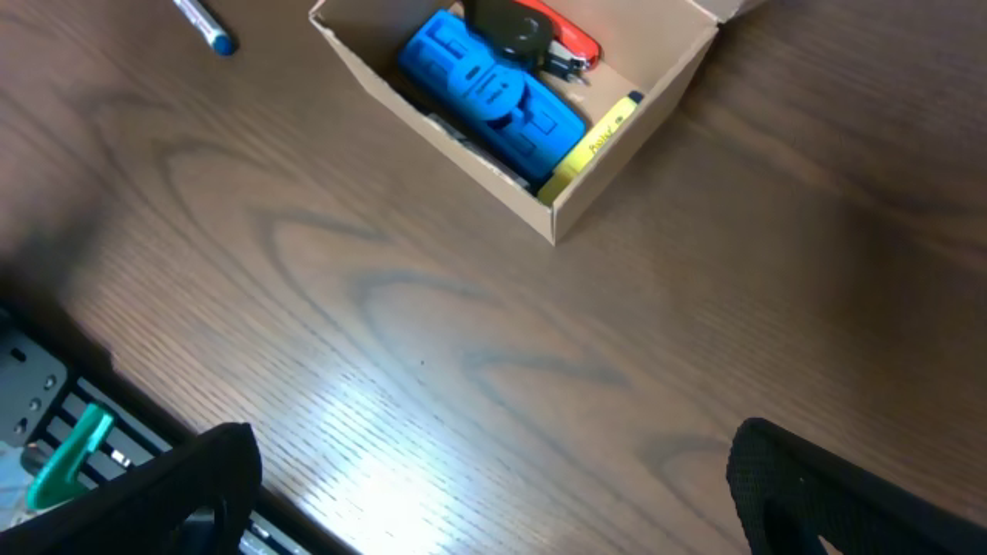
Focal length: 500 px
what's the forward distance to the box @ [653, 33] from the fingertips along the tool axis
Use cm.
around 27.2 cm
Along the approach direction, how far must the gripper still advance to reach the blue-capped marker in cm?
around 36.8 cm
How much up-down offset separates the box from the TCP's approach line in the tool frame in cm?
up: 8.0 cm
